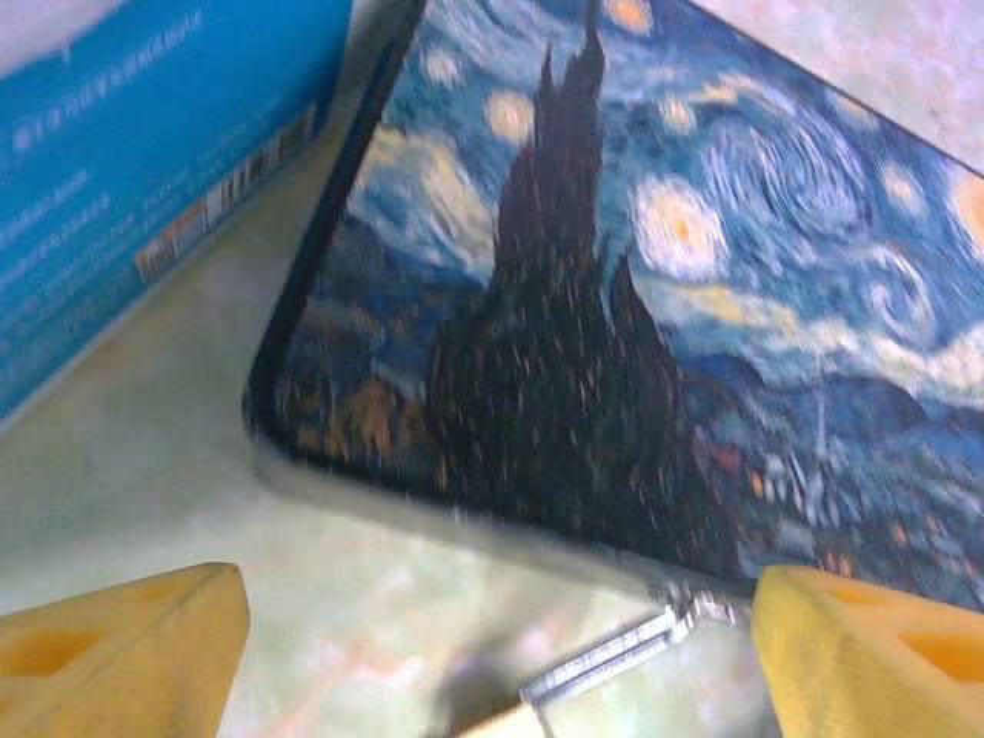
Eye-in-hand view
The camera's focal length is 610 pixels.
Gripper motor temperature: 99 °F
[request] In the wrist cam view, is the point located at (615, 661) up or down from where the gripper points, and by how much? Use m. Digits only. Count down as positive.
[reply] 0.121
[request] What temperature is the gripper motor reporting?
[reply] The gripper motor is reporting 99 °F.
[request] How far should I advance the hand so its fingertips are level with the point located at (615, 661)? Use m. Digits only.
[reply] 0.067
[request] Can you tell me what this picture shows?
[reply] A dark-edged item printed with a swirling starry night painting lies on a pale mottled surface beside a blue package and a small metal-ended tool, with two yellow gripper fingers in front.
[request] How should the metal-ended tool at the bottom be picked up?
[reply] Gently, by its handle.
[request] How far do the fingertips need to slide left or right to match up with the point located at (615, 661)? Use m. Digits only. Use signs: + is left.
[reply] -0.041
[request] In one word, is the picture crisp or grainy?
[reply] Grainy
